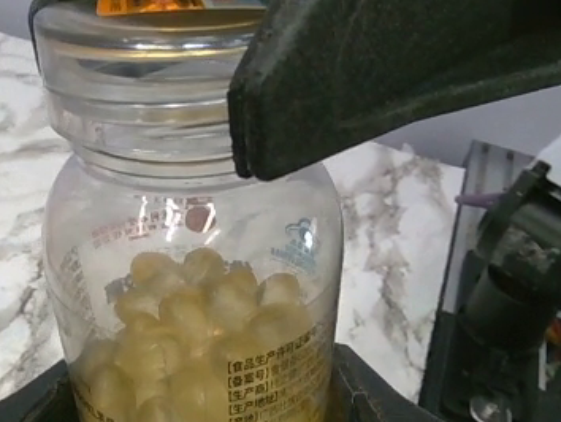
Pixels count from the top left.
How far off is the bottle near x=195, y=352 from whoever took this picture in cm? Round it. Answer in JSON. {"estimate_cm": 9}
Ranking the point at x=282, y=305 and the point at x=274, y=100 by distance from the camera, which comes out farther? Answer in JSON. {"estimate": "point at x=282, y=305"}
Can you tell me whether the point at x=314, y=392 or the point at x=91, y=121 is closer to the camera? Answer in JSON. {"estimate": "point at x=91, y=121"}
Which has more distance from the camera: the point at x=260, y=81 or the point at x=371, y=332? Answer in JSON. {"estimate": "point at x=371, y=332"}
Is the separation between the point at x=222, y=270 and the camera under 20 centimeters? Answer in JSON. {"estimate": true}
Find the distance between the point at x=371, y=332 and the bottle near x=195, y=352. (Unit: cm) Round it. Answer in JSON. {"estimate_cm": 42}
